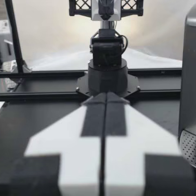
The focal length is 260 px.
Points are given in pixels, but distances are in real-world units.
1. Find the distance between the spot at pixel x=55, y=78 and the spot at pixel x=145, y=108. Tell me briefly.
Somewhere around 14.4 in.
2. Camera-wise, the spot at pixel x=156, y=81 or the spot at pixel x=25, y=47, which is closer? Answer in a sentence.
The spot at pixel x=156, y=81 is closer.
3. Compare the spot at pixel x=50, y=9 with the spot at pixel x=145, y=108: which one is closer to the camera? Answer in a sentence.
That would be the spot at pixel x=145, y=108.
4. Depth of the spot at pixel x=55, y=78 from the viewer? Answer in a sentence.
I'd say 36.7 in.
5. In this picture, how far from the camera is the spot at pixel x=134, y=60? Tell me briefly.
Roughly 41.5 in from the viewpoint.
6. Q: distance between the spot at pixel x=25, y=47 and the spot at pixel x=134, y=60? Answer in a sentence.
The distance is about 16.9 in.
